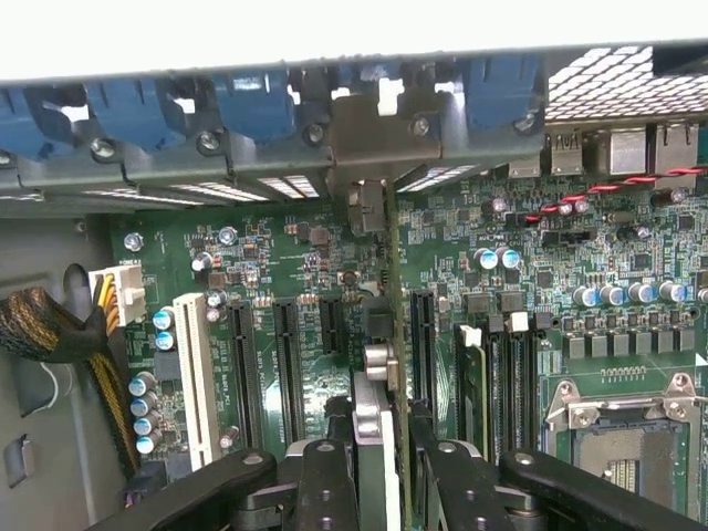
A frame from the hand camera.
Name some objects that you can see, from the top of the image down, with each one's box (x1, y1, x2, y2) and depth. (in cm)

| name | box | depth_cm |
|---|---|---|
| green motherboard | [111, 177, 708, 521] | 19.4 |
| white power connector | [88, 264, 146, 327] | 17.7 |
| black cable bundle | [0, 288, 139, 478] | 12.6 |
| silver CPU socket | [543, 372, 706, 519] | 20.6 |

